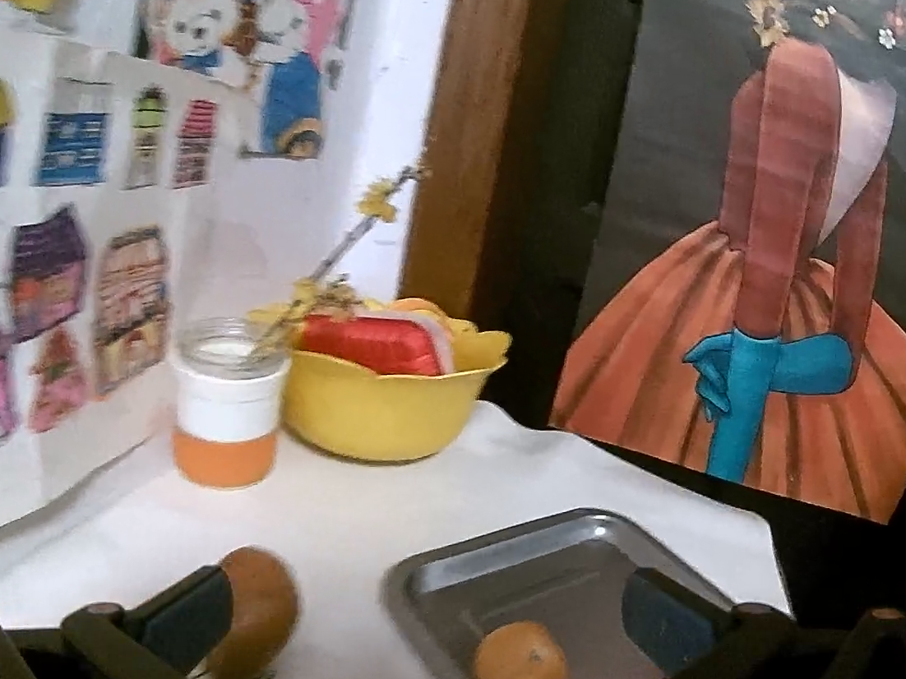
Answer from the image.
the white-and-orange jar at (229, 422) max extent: 12.4 centimetres
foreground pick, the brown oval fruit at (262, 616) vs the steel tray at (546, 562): the brown oval fruit
